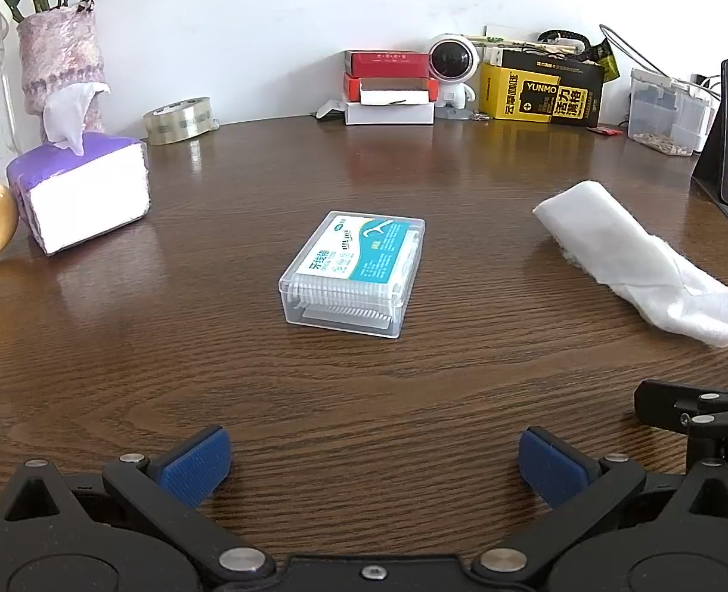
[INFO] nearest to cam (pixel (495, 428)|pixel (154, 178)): pixel (495, 428)
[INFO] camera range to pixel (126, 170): 29.1 centimetres
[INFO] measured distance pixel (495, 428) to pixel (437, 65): 55.8 centimetres
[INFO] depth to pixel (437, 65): 56.2 centimetres
